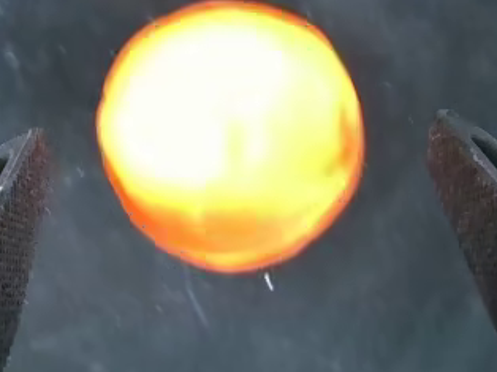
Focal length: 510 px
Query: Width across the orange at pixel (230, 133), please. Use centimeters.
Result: 6 centimeters.
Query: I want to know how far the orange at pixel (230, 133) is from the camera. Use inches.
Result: 4 inches.
